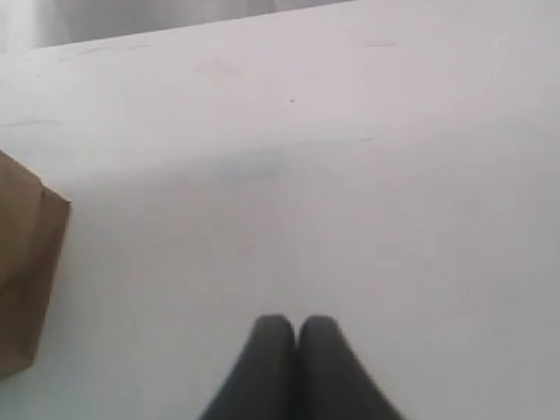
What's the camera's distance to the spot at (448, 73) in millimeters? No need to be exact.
594
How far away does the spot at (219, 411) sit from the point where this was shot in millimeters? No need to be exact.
85
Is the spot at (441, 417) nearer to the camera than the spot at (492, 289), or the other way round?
spot at (441, 417)
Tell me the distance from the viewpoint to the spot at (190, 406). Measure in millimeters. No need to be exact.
352
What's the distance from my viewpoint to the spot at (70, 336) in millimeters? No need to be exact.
407
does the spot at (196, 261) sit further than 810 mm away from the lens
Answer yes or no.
no
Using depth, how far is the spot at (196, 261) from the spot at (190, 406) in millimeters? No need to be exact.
110
